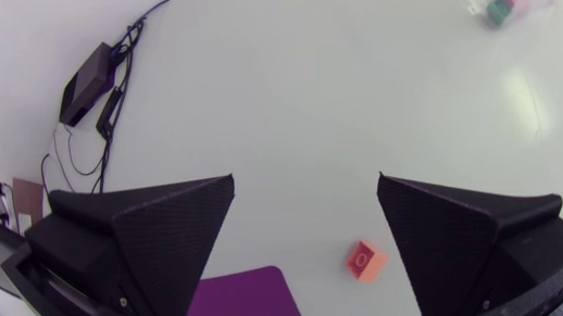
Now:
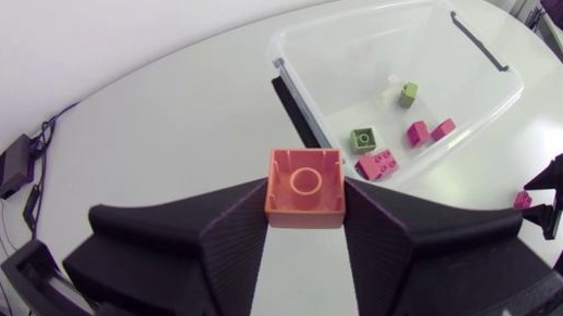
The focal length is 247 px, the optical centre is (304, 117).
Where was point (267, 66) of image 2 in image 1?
out of view
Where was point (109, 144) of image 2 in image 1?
[223, 11]
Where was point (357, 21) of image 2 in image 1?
out of view
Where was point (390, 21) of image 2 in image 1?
out of view
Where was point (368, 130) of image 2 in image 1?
out of view
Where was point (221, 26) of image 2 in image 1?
out of view
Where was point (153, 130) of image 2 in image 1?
out of view
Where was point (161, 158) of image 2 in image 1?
[297, 3]
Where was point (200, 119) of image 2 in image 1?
out of view
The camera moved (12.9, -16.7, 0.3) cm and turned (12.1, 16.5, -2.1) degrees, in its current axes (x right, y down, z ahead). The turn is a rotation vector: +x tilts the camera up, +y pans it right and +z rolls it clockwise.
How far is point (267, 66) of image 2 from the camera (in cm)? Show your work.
Match in image 1: out of view, so can't triangulate
Estimated depth ≈ 45.3 cm
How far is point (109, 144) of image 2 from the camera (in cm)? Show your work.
Match in image 1: (223, 11)
Lens distortion: too large to triangulate
Estimated depth ≈ 36.3 cm
